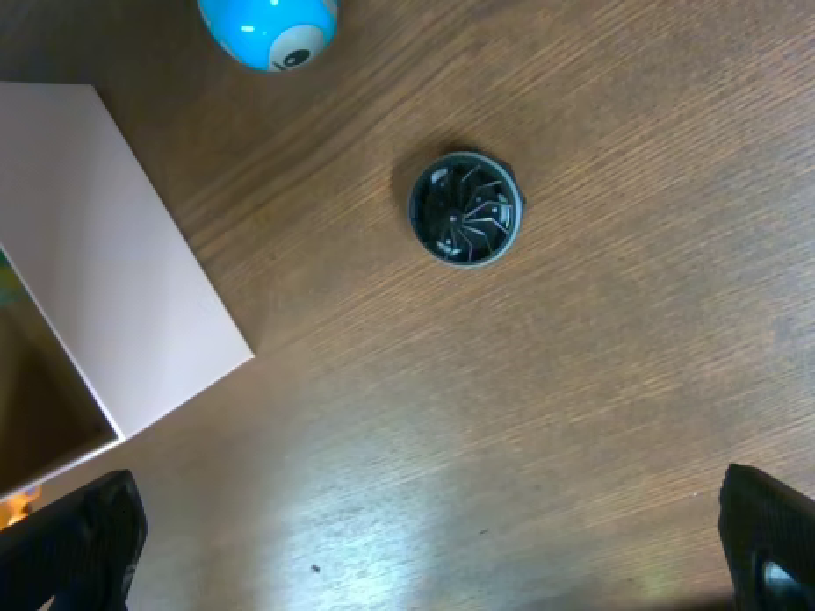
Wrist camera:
> To reach the blue ball seen at [267, 14] starting at the dark disc seen at [466, 208], which would be the wrong way to move in the image, left or right?
right
> Ranking the objects by how close they appear to the image's bottom edge, closest first, does the blue ball seen at [267, 14] rank above the dark disc seen at [466, 208]?
no
> Putting the blue ball seen at [267, 14] and the dark disc seen at [466, 208] in a lunchbox without changing their sideways order in the image, on which side does the dark disc seen at [466, 208] end up: left or right?
right
